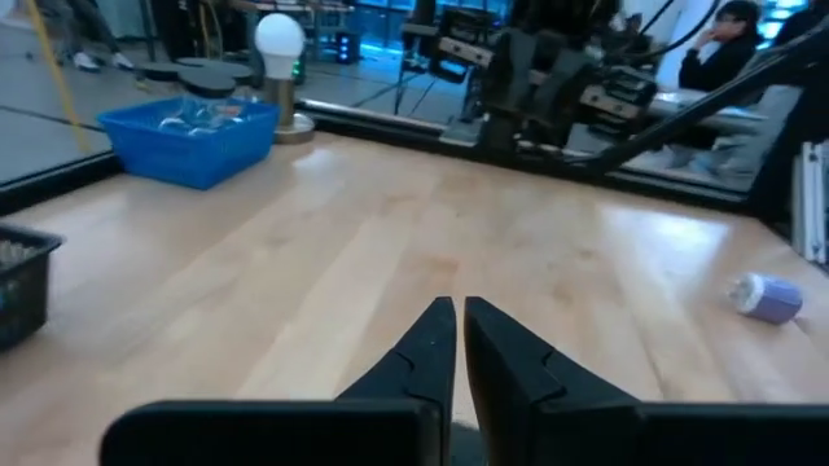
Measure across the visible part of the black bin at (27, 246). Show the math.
Actual size ≈ 5.6 cm
Edge pixels: (31, 231), (31, 334)
Size in the image = 334 − 231 = 103 px
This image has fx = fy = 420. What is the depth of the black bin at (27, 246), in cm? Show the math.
Distance = focal length × actual size / size in the image = 420 × 5.6 / 103 = 22.8 cm
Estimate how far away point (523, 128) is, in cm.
59.9
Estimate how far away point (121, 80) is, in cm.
349.6
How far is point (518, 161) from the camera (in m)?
0.587
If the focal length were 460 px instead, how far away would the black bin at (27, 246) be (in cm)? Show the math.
Distance = focal length × actual size / size in the image = 460 × 5.6 / 103 = 25.0 cm
